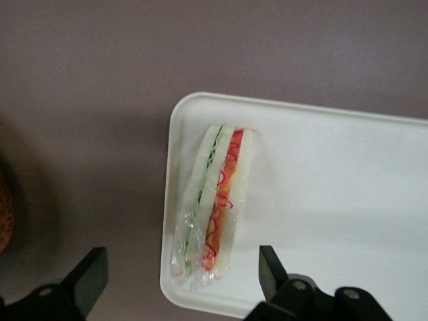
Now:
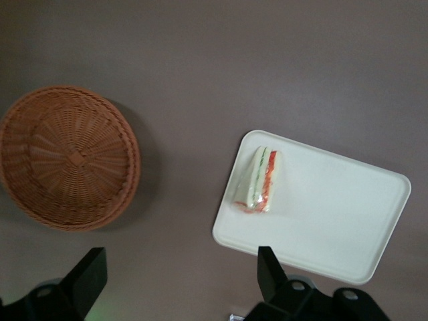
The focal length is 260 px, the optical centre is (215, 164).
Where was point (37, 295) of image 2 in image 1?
on the gripper
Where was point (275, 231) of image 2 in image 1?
hidden
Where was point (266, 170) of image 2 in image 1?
[220, 177]
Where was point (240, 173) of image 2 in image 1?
[184, 182]
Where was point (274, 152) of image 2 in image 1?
[240, 133]
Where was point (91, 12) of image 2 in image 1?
out of view
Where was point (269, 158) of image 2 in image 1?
[228, 148]
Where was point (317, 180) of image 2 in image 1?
[340, 175]
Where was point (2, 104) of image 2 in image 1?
out of view
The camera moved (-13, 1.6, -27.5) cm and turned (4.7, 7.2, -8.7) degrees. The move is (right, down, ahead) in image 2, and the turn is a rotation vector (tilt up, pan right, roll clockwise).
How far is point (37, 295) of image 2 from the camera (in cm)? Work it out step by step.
Match in image 1: it moves with the camera, so can't triangulate
Depth: about 9.7 cm
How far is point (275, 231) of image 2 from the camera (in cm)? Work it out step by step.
Match in image 1: hidden, so can't triangulate
Depth: about 57.9 cm
